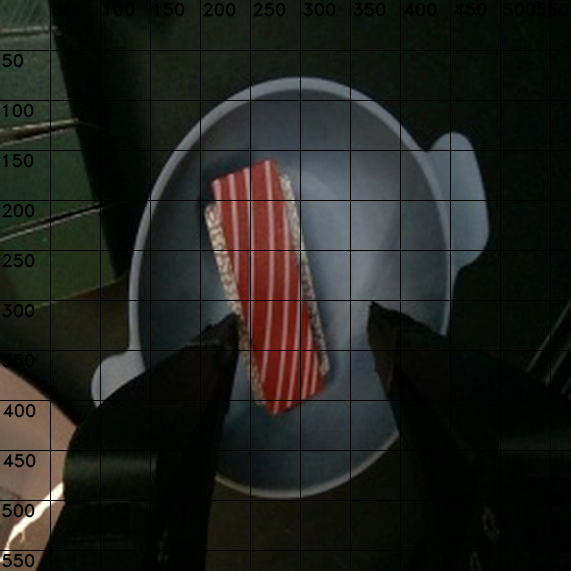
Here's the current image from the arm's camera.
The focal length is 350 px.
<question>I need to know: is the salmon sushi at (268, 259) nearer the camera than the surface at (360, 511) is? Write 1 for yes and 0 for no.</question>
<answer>1</answer>
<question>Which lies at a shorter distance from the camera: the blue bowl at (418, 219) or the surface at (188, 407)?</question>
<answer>surface at (188, 407)</answer>
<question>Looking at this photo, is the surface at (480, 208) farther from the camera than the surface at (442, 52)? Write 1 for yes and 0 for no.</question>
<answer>0</answer>
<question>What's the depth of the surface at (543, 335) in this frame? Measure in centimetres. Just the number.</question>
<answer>21.7</answer>
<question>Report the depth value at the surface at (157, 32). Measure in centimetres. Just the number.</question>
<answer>14.9</answer>
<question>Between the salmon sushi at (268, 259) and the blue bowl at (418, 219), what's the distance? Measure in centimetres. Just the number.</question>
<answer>6.5</answer>
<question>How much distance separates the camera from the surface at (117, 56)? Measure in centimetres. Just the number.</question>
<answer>14.8</answer>
